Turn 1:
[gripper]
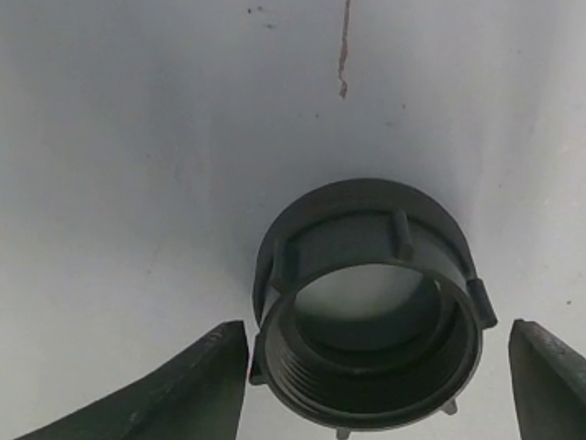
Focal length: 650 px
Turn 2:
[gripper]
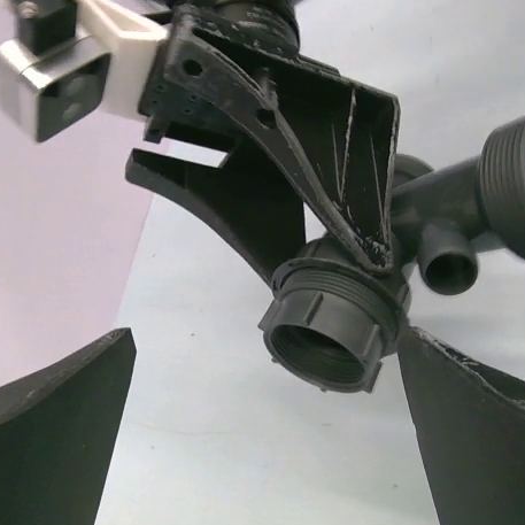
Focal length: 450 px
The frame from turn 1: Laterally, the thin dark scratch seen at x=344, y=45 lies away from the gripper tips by 0.3 inches left.
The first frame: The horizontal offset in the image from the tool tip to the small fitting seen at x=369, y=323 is 0.1 inches left.
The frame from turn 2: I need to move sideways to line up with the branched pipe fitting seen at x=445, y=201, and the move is 2.9 inches right.
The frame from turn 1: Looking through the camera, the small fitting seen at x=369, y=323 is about 6.7 inches away.
